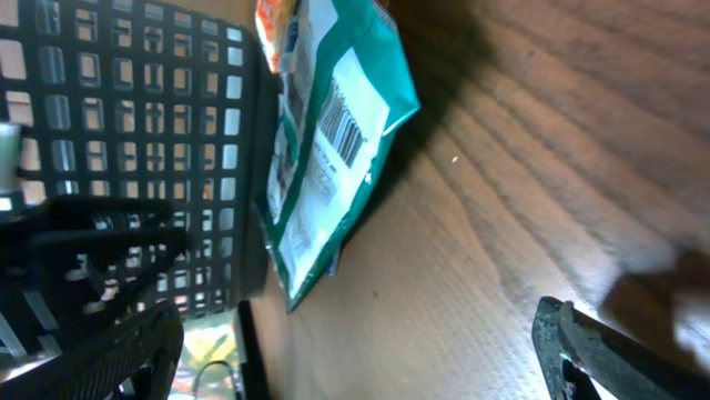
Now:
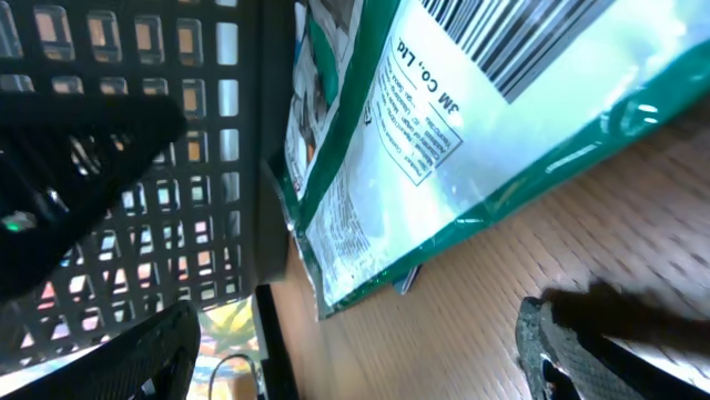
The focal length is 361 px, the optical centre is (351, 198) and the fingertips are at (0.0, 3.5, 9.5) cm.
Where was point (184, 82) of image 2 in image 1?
[201, 145]
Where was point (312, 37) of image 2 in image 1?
[285, 121]
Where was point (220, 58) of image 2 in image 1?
[226, 129]
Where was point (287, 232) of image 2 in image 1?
[266, 253]
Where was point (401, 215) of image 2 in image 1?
[322, 221]
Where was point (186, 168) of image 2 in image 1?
[199, 203]
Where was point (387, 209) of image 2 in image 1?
[316, 219]
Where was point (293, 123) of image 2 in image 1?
[273, 172]
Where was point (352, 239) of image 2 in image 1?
[302, 240]
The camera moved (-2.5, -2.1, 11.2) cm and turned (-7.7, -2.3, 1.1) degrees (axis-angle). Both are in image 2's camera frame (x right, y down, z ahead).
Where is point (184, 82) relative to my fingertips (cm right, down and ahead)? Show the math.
Same point in image 1: (201, 145)
Lens distortion: small
Corrected for the turn = (201, 145) rotated by (7.7, 2.3, -1.1) degrees = (212, 98)
Parallax in x = 212 − 184 = 28 px
Pixels from centre = 212 − 351 = -139 px
Depth = (focal length × move right − pixels from centre × move ahead) / parallax = (361 × (-2.5) − (-139) × 11.2) / 28 = (-902.5 − (-1556.8)) / 28 = 654.3 / 28 = 23.4 cm
Right of the camera = (x − centre x) × depth / focal length = (184 − 351) × 23.4 / 361 = -10.8 cm
Down from the camera = (y − centre y) × depth / focal length = (82 − 198) × 23.4 / 361 = -7.5 cm
Offset = (right, down, depth) − fingertips = (-10.8, -7.5, 23.4) − (0.0, 3.5, 9.5) = (-10.8, -11.0, 13.9) cm
Would the fingertips close on that exact spot? no
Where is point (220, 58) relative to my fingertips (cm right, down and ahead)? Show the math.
Same point in image 1: (226, 129)
Lens distortion: small
Corrected for the turn = (226, 129) rotated by (7.7, 2.3, -1.1) degrees = (236, 81)
Parallax in y = 81 − 58 = 23 px
Pixels from centre = 81 − 198 = -117 px
Depth = (focal length × move down − pixels from centre × move ahead) / parallax = (361 × (-2.1) − (-117) × 11.2) / 23 = (-758.1 − (-1310.4)) / 23 = 552.3 / 23 = 24.0 cm
Right of the camera = (x − centre x) × depth / focal length = (220 − 351) × 24.0 / 361 = -8.7 cm
Down from the camera = (y − centre y) × depth / focal length = (58 − 198) × 24.0 / 361 = -9.3 cm
Offset = (right, down, depth) − fingertips = (-8.7, -9.3, 24.0) − (0.0, 3.5, 9.5) = (-8.7, -12.8, 14.5) cm
Would the fingertips close on that exact spot? no
